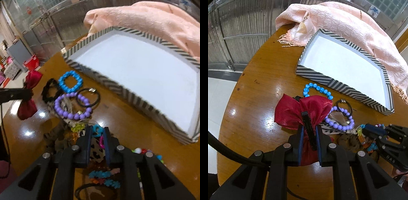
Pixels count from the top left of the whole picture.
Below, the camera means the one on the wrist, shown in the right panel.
If I'm looking through this camera, how far away is the crinkled peach-pink fringed scarf seen at <349, 26>? A rough figure will do.
24 cm
Identify whichever of the spot at pixel <272, 84> and the spot at pixel <313, 183> lies farther from the camera.
The spot at pixel <272, 84>
Camera distance of the glossy brown wooden table seen at <252, 86>? A rough figure will do.
18 cm
Judge whether the spot at pixel <296, 173> lies more than 9 cm away from the camera. (Y/N)
Y
Does the spot at pixel <341, 91> lie farther from the camera than the spot at pixel <354, 129>? (Y/N)
Y
